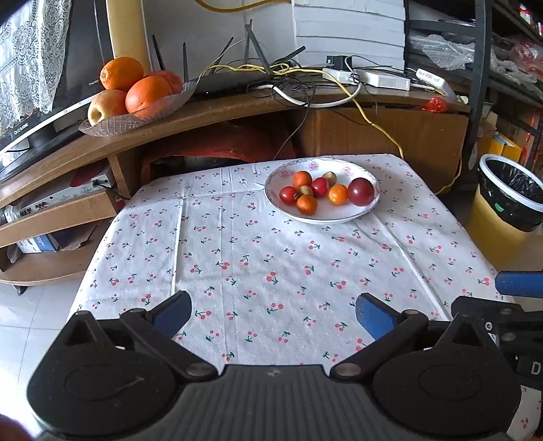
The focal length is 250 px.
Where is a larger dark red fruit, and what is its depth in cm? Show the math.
Location: (360, 192)
Edges: (361, 177), (361, 206)
Size in pixels = 206 - 177 = 29 px
True size ~ 4.2 cm
Distance from the camera = focal length * true size / size in pixels = 250 * 4.2 / 29 = 36.2 cm
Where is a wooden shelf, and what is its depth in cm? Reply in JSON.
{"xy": [238, 109], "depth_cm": 39.5}
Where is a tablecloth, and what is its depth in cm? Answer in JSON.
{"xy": [272, 258], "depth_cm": 32.5}
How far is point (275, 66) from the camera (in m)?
0.53
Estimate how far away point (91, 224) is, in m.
0.61
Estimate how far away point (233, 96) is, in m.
0.45
